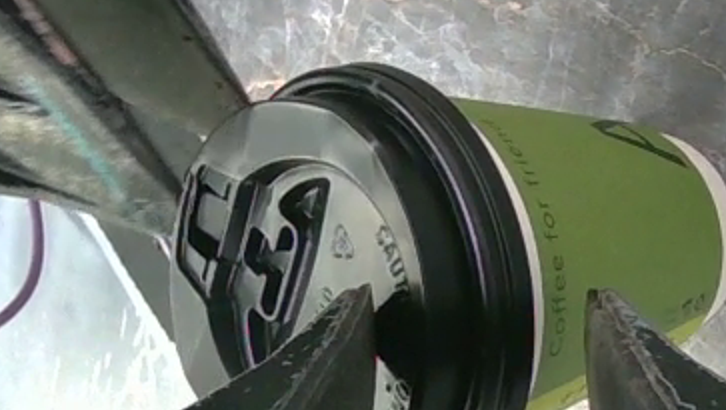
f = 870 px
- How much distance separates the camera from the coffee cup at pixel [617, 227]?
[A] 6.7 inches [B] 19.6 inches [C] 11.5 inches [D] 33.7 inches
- [A]
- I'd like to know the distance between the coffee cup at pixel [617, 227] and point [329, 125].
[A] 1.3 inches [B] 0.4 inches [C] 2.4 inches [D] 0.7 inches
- [C]
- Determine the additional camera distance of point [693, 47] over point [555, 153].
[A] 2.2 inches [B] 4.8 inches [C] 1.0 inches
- [A]
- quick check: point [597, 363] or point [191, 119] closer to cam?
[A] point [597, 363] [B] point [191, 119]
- [A]
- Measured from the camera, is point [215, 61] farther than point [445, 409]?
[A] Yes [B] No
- [A]
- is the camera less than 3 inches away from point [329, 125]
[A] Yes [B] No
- [B]
